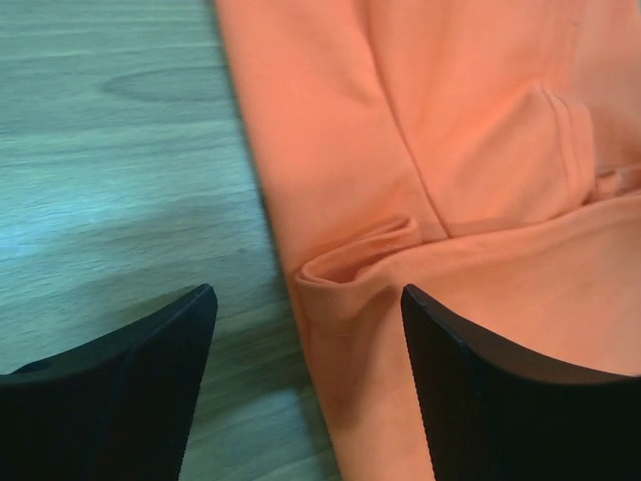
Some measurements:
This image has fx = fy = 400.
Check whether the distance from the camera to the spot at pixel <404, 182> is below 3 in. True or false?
false
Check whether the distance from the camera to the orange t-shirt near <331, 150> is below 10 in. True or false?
true
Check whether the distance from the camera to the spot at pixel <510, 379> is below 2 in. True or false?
false
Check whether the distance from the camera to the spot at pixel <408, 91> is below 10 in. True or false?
true
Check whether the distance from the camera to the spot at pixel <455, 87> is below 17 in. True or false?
true
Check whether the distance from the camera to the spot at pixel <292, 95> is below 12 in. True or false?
true
